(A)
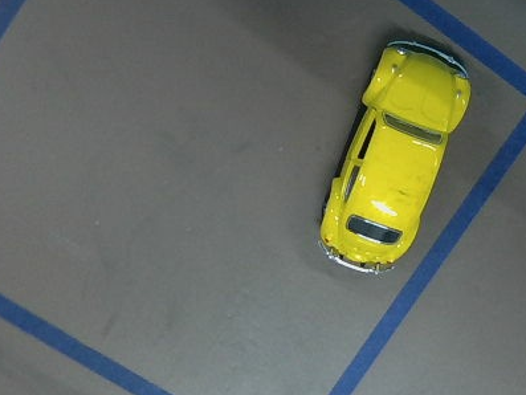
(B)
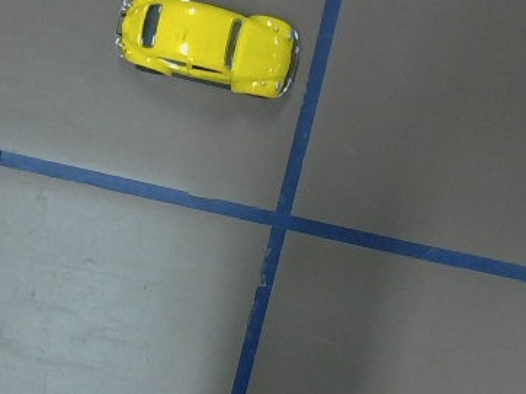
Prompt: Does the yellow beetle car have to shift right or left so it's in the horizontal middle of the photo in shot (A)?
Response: left

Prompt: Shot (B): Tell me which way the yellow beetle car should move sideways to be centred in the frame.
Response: right

